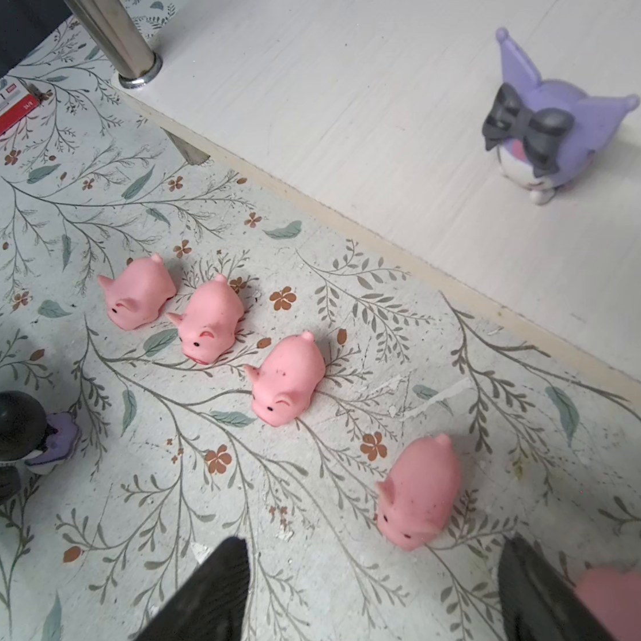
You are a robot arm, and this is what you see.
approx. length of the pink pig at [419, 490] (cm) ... 4.5
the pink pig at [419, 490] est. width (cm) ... 3.0
